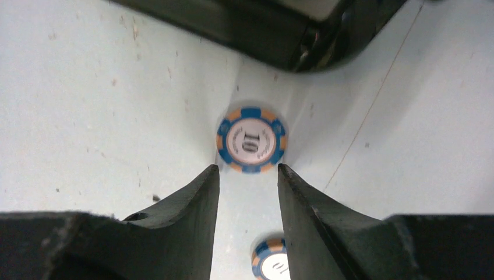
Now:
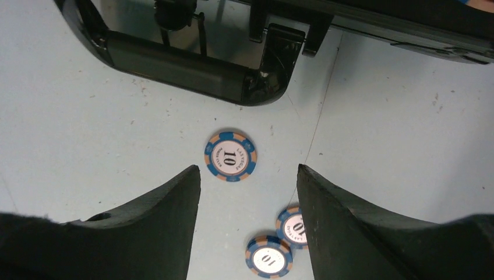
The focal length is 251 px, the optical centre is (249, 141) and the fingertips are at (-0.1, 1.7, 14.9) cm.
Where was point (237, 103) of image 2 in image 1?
[274, 68]
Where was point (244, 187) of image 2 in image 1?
[264, 181]
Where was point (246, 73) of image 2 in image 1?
[309, 23]
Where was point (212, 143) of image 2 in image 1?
[229, 121]
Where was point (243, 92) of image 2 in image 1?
[296, 52]
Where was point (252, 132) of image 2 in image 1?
[286, 111]
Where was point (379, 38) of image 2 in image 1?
out of view
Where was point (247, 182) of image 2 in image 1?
[268, 175]
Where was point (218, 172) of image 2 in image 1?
[233, 159]
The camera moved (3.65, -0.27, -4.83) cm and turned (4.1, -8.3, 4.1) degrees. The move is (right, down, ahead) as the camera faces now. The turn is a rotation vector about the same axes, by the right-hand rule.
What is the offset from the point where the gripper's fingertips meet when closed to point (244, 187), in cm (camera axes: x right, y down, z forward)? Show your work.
Match in image 1: (264, 181)
Lens distortion: small
Without the rotation = (264, 181) rotated by (-4.1, 8.3, -4.1) degrees = (305, 198)
Disparity in x = 305 - 244 = 61 px
Pixels from centre = 305 - 249 = 56 px
Depth = (focal length * move right - pixels from centre * move ahead) / disparity = (251 * 3.65 - 56 * (-4.83)) / 61 = (916.15 - (-270.48)) / 61 = 1186.63 / 61 = 19.5 cm
Right of the camera = (x - centre x) * depth / focal length = (244 - 249) * 19.5 / 251 = -0.4 cm
Down from the camera = (y - centre y) * depth / focal length = (187 - 141) * 19.5 / 251 = 3.6 cm
From the fingertips = (right, down, depth) - fingertips = (-0.4, 3.6, 19.5) - (-0.1, 1.7, 14.9) = (-0.3, 1.9, 4.6) cm
Between the fingers? no
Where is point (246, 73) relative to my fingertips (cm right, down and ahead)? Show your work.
Match in image 1: (309, 23)
Lens distortion: small
Without the rotation = (309, 23) rotated by (-4.1, 8.3, -4.1) degrees = (338, 34)
Disparity in x = 338 - 246 = 92 px
Pixels from centre = 338 - 249 = 89 px
Depth = (focal length * move right - pixels from centre * move ahead) / disparity = (251 * 3.65 - 89 * (-4.83)) / 92 = (916.15 - (-429.87)) / 92 = 1346.02 / 92 = 14.6 cm
Right of the camera = (x - centre x) * depth / focal length = (246 - 249) * 14.6 / 251 = -0.2 cm
Down from the camera = (y - centre y) * depth / focal length = (73 - 141) * 14.6 / 251 = -4.0 cm
From the fingertips = (right, down, depth) - fingertips = (-0.2, -4.0, 14.6) - (-0.1, 1.7, 14.9) = (-0.1, -5.7, -0.3) cm
Between the fingers? no
